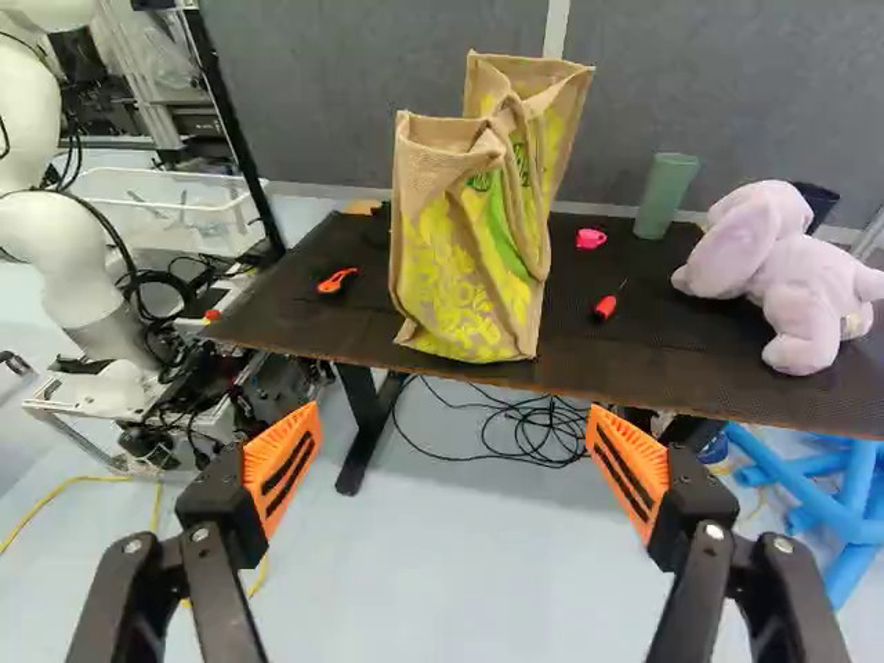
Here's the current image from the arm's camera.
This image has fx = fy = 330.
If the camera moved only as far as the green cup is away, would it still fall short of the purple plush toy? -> no
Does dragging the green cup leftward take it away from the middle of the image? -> no
